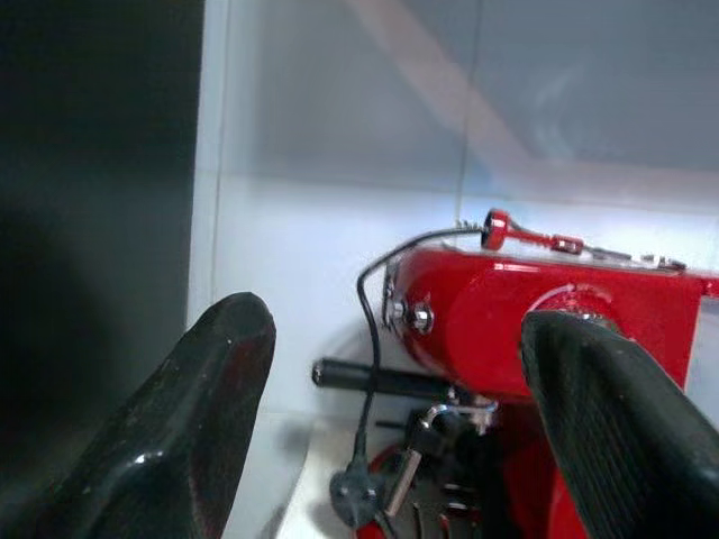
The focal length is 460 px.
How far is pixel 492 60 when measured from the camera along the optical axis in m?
0.528

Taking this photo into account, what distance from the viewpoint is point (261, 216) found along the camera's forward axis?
1.854ft

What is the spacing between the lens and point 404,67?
0.535 metres

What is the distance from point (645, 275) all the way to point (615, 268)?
0.062 feet

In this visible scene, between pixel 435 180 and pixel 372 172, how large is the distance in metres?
0.076

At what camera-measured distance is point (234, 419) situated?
2.96 inches

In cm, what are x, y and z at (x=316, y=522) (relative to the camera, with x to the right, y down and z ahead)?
(-4.8, 25.2, 45.1)

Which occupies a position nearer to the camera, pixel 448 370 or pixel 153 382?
pixel 153 382

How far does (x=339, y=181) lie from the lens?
0.552 m

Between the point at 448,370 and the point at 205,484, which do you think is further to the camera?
the point at 448,370

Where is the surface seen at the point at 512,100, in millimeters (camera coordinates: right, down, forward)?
(173, -197, 532)

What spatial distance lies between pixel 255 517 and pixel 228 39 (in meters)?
0.608

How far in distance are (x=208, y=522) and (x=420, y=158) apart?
51.3 cm

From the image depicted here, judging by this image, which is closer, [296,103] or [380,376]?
[380,376]

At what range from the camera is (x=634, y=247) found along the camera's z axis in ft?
1.750

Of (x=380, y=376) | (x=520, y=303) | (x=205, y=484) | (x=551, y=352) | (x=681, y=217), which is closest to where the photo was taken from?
(x=205, y=484)

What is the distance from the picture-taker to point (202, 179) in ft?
1.863

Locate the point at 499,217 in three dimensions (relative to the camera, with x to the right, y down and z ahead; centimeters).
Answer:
(12.0, -4.6, 40.6)

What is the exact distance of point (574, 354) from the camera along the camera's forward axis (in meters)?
0.080

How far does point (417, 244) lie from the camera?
0.551 metres

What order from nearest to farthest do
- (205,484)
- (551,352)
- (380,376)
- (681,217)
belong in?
(205,484), (551,352), (380,376), (681,217)

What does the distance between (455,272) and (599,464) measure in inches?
10.59

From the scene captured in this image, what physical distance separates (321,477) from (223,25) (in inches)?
21.58
